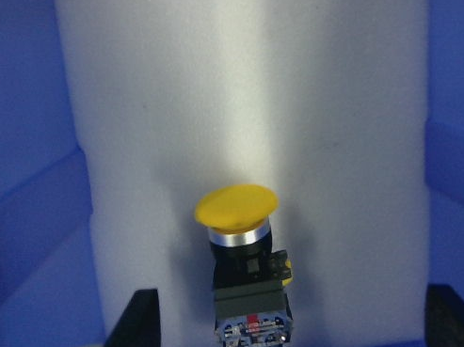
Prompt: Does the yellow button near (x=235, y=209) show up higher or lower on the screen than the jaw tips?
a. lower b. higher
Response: b

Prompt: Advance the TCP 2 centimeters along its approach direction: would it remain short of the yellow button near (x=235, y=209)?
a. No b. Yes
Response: b

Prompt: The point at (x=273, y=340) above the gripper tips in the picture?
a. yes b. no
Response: b

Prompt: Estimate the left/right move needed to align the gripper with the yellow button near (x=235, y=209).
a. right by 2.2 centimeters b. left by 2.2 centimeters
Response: b

